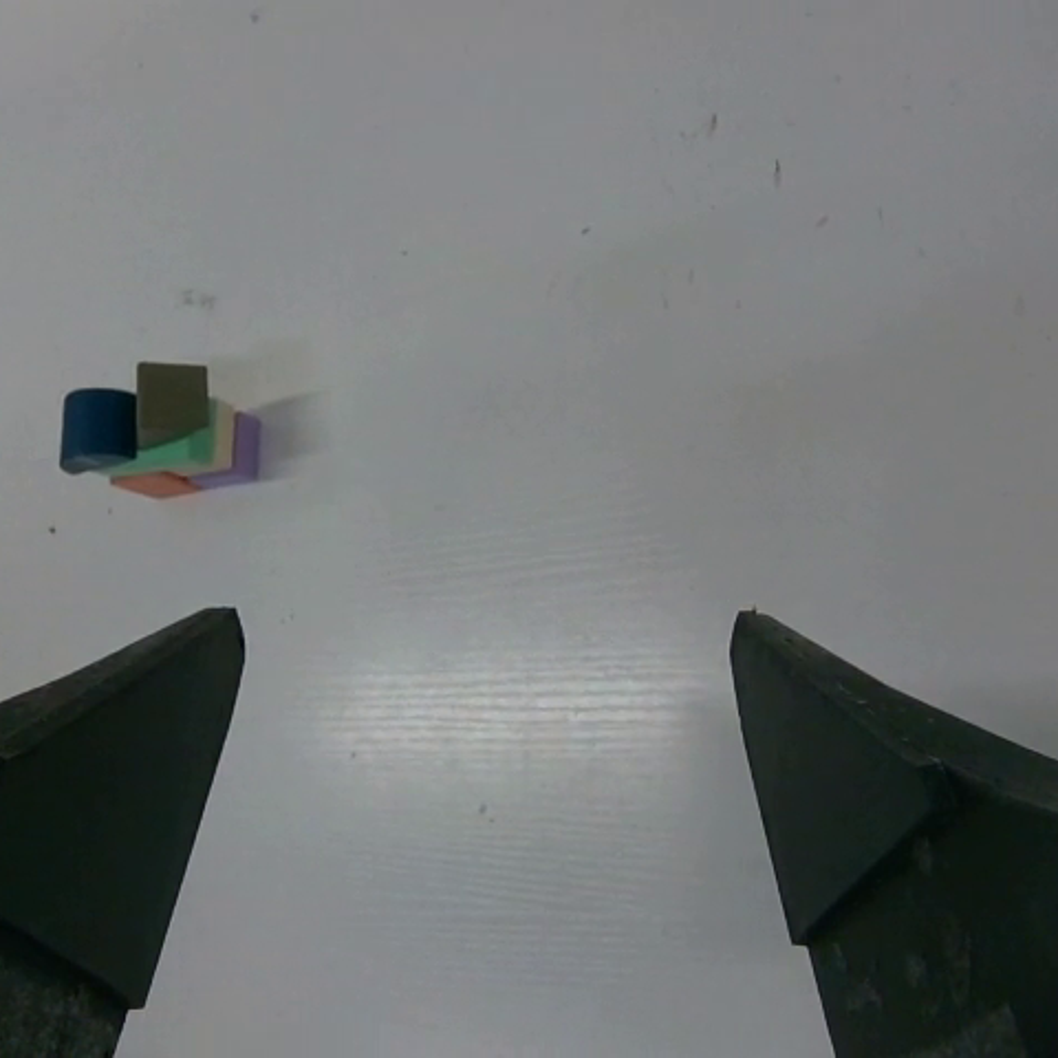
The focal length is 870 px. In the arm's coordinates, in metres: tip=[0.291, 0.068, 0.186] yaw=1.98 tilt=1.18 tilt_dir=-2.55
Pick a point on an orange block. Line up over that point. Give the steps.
Orange block: pixel (159, 483)
Where the gripper would land: (702, 699)
Error right in the picture ≈ -0.237 m
Error up in the picture ≈ 0.101 m
Picture right, in the arm's axes = (cos(yaw), sin(yaw)) = (cos(1.98), sin(1.98)) = (-0.398, 0.917)
Picture up, in the arm's axes = (-sin(yaw), cos(yaw)) = (-0.917, -0.398)
Move = error right · picture right + error up · picture up = -0.237 · (-0.398, 0.917) + 0.101 · (-0.917, -0.398) = (0.002, -0.258) m
Goal = tip + move = (0.291, 0.068) + (0.002, -0.258) = (0.293, -0.190) m
Length of the move = √(0.002² + (-0.258)²) = 0.258 m
Lined up already (within 0.02 m)? 0.258 ≥ 0.02, so no
